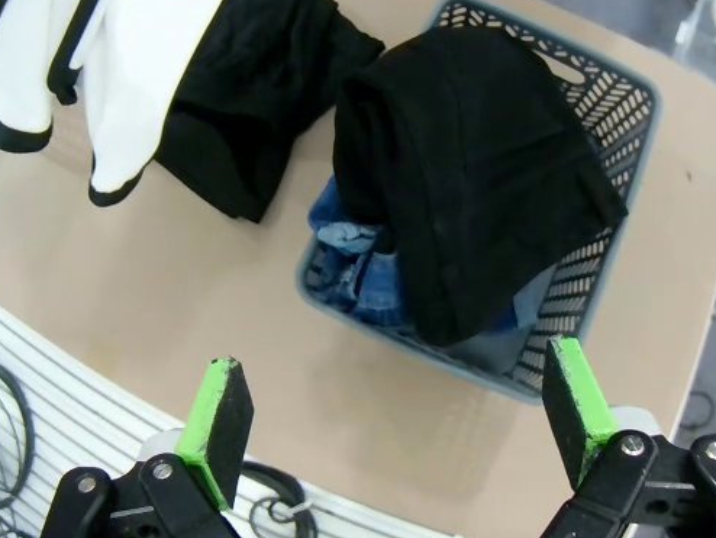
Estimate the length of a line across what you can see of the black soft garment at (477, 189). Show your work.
True size ~ 19.9 cm
Opposite edges: (394, 48), (530, 279)
Apparent size = sqrt((530 - 394)**2 + (279 - 48)**2) = 268 px
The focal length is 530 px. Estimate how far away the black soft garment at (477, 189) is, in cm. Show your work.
Depth = focal length * true size / apparent size = 530 * 19.9 / 268 = 39.4 cm
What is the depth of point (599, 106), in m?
0.505
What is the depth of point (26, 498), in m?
0.548
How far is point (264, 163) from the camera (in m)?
0.516
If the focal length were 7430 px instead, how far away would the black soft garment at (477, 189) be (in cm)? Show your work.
Depth = focal length * true size / apparent size = 7430 * 19.9 / 268 = 551.7 cm
